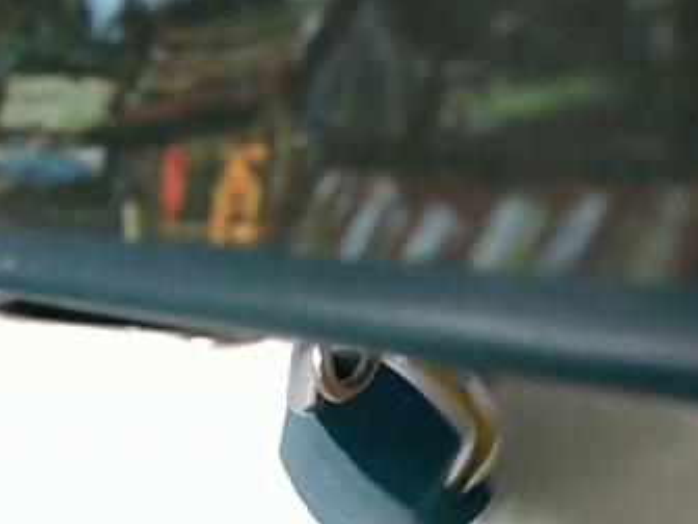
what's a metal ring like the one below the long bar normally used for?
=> linking or hanging things
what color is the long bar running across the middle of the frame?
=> dark teal
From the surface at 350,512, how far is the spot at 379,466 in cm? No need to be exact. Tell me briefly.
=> ~1 cm
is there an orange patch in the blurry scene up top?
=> Yes, there's an orange patch left of center.
